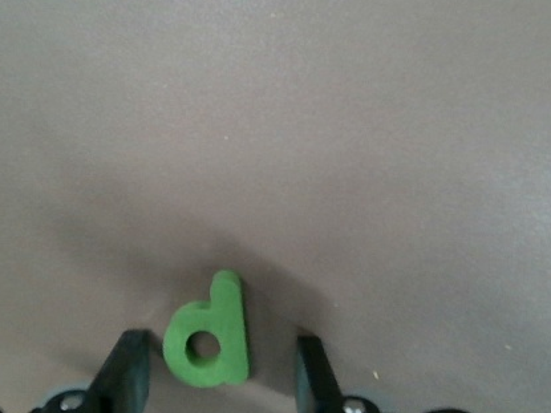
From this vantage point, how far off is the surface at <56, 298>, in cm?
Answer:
It's 15.4 centimetres away.
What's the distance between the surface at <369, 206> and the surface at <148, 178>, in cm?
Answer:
I get 6.4 centimetres.
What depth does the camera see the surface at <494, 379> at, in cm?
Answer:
It's roughly 15.8 centimetres from the lens.
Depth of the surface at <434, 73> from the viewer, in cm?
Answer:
I'd say 14.0 centimetres.
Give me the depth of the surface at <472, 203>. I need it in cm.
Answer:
14.8 centimetres.
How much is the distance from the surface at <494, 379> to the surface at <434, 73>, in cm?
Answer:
About 9.2 centimetres.
